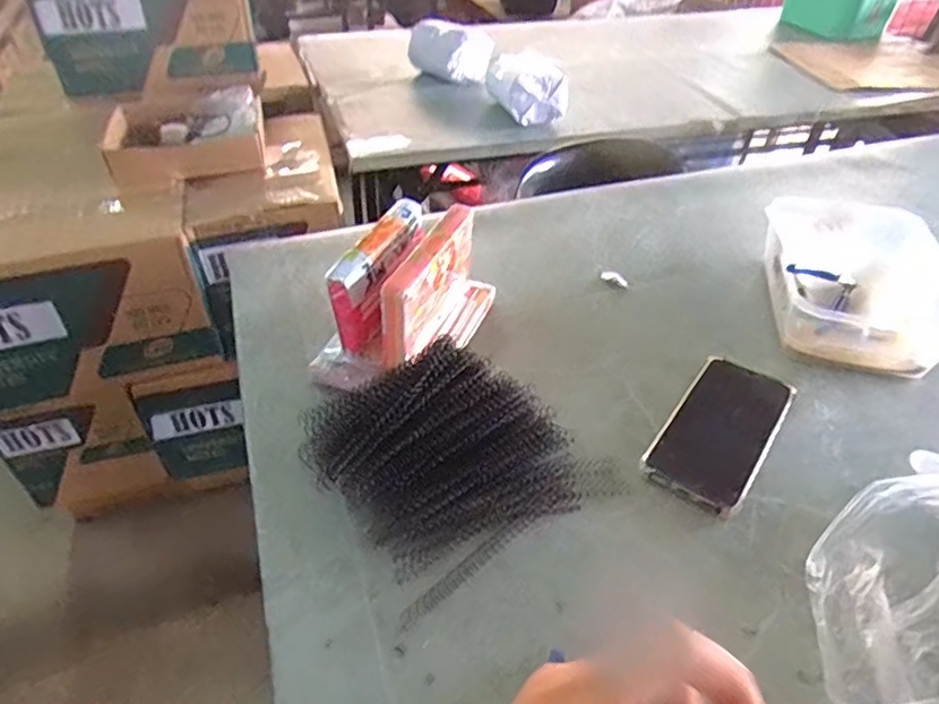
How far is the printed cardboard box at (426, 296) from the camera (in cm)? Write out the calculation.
Opposite edges: (471, 209), (383, 366)
Actual size across the view ≈ 16.7 cm
Size in the image = √((471 - 383)² + (366 - 209)²) = 180 px
Focal length ≈ 630 px
Distance = focal length × actual size / size in the image = 630 × 16.7 / 180 = 58.5 cm
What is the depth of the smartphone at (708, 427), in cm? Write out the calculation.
Opposite edges: (748, 368), (683, 499)
Actual size across the view ≈ 12.6 cm
Size in the image = √((748 - 683)² + (499 - 368)²) = 146 px
Distance = focal length × actual size / size in the image = 630 × 12.6 / 146 = 54.4 cm
